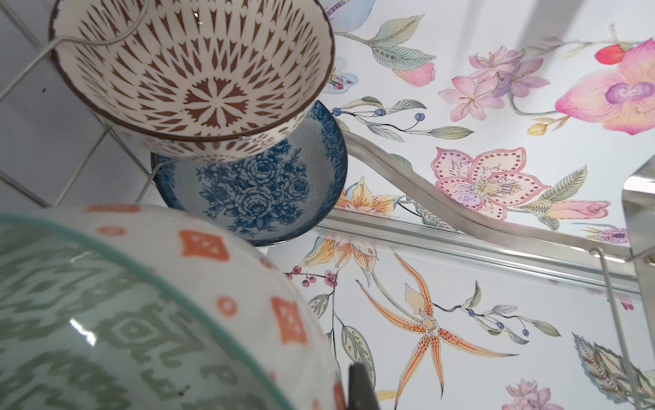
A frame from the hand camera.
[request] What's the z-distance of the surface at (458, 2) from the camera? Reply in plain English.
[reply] The surface at (458, 2) lies at roughly 27.7 cm from the camera.
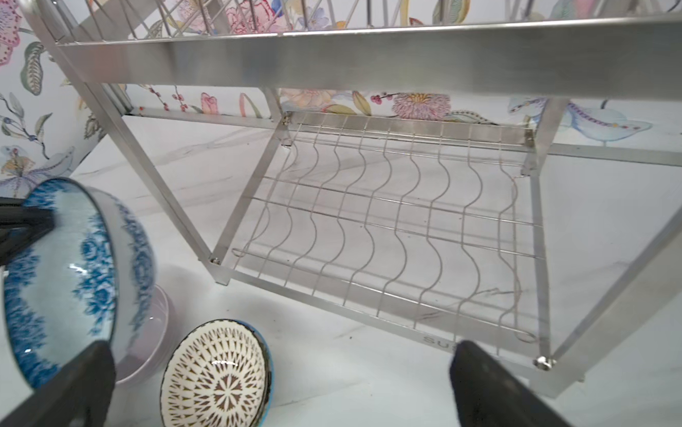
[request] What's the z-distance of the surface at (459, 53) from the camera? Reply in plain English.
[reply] The surface at (459, 53) lies at roughly 14.2 cm from the camera.
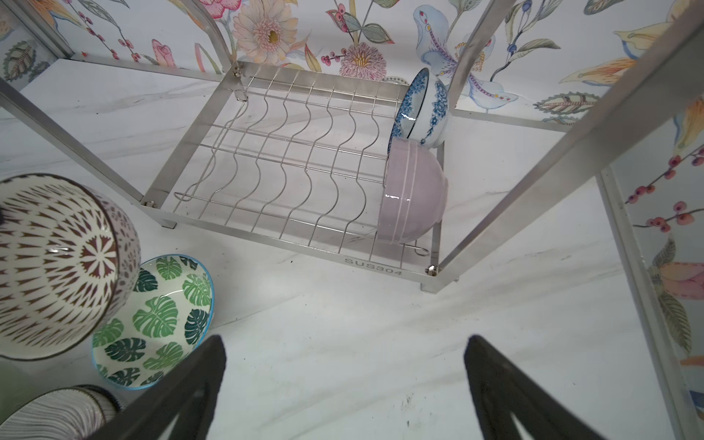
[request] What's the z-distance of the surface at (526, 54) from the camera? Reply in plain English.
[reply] The surface at (526, 54) lies at roughly 40.5 cm from the camera.
